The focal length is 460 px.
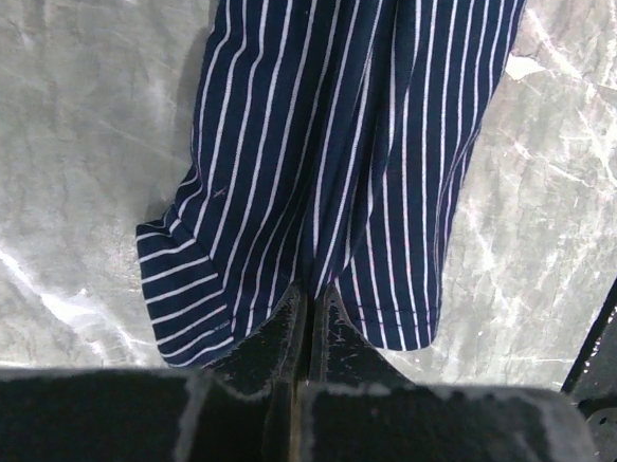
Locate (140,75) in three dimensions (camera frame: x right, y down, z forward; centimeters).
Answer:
(-4.9, -4.6, 13.8)

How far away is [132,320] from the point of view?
16.8 cm

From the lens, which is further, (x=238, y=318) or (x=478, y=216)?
(x=478, y=216)

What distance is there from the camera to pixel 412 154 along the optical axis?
0.482 ft

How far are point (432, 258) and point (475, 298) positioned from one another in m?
0.068

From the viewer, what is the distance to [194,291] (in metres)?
0.160

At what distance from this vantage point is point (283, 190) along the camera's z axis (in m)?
0.151

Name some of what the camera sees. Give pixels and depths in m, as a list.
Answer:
- cloth [333, 143]: 0.139 m

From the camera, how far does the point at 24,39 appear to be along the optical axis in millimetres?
127

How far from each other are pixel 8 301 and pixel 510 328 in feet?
0.716

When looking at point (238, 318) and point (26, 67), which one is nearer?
point (26, 67)

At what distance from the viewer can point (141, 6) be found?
0.131 metres

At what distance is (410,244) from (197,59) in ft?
0.295

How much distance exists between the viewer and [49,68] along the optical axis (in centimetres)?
13.1

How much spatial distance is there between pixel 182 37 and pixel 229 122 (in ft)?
0.089

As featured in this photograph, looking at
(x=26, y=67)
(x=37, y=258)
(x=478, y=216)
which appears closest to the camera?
(x=26, y=67)

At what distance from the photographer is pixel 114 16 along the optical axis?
0.427 feet

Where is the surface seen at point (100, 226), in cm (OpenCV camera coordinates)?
(-6.7, -0.1, 15.1)
